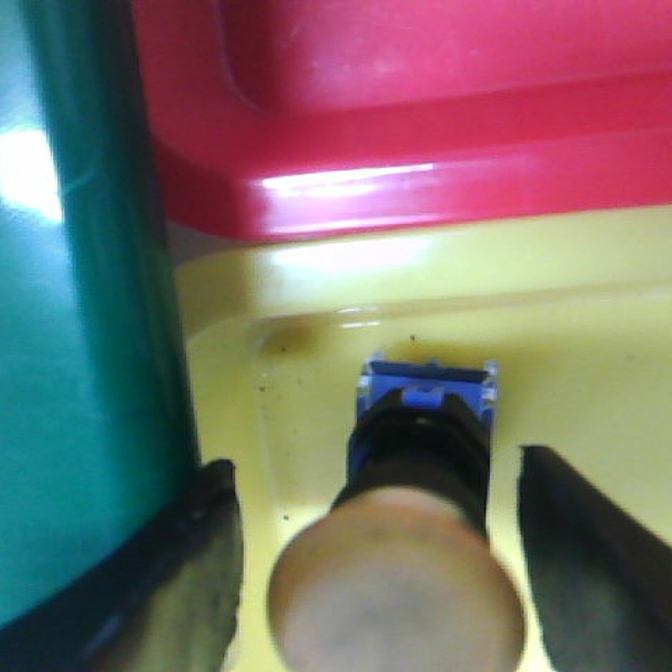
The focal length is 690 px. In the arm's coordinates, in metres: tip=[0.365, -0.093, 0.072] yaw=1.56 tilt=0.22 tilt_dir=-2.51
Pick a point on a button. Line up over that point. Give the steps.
Button: at (412, 560)
Where the gripper would land: (390, 509)
Gap right in the image ≈ 0.006 m
Gap up in the image ≈ 0.001 m
Image right, in the arm's axes = (cos(yaw), sin(yaw)) = (cos(1.56), sin(1.56)) = (0.011, 1.000)
Image up, in the arm's axes = (-sin(yaw), cos(yaw)) = (-1.000, 0.011)
Move = gap right * image right + gap up * image up = 0.006 * (0.011, 1.000) + 0.001 * (-1.000, 0.011) = (-0.001, 0.006) m
New position = tip + move = (0.365, -0.093) + (-0.001, 0.006) = (0.364, -0.087) m
Length of the move = sqrt((-0.001)^2 + 0.006^2) = 0.006 m
Already lined up (within 0.02 m)? 0.006 < 0.02, so yes
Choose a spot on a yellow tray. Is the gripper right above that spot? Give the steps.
Yellow tray: at (657, 380)
Where the gripper would land: (390, 509)
Gap right in the image ≈ 0.058 m
Gap up in the image ≈ 0.006 m
Image right, in the arm's axes = (cos(yaw), sin(yaw)) = (cos(1.56), sin(1.56)) = (0.011, 1.000)
Image up, in the arm's axes = (-sin(yaw), cos(yaw)) = (-1.000, 0.011)
Move = gap right * image right + gap up * image up = 0.058 * (0.011, 1.000) + 0.006 * (-1.000, 0.011) = (-0.005, 0.058) m
New position = tip + move = (0.365, -0.093) + (-0.005, 0.058) = (0.360, -0.035) m
Length of the move = sqrt((-0.005)^2 + 0.058^2) = 0.058 m
Lined up (within 0.02 m)? 0.058 >= 0.02, so no
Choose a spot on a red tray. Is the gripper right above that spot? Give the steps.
Red tray: at (489, 126)
Where the gripper would land: (390, 509)
Gap right in the image ≈ 0.017 m
Gap up in the image ≈ 0.065 m
Image right, in the arm's axes = (cos(yaw), sin(yaw)) = (cos(1.56), sin(1.56)) = (0.011, 1.000)
Image up, in the arm's axes = (-sin(yaw), cos(yaw)) = (-1.000, 0.011)
Move = gap right * image right + gap up * image up = 0.017 * (0.011, 1.000) + 0.065 * (-1.000, 0.011) = (-0.065, 0.018) m
New position = tip + move = (0.365, -0.093) + (-0.065, 0.018) = (0.300, -0.075) m
Length of the move = sqrt((-0.065)^2 + 0.018^2) = 0.067 m
Lined up (within 0.02 m)? 0.067 >= 0.02, so no
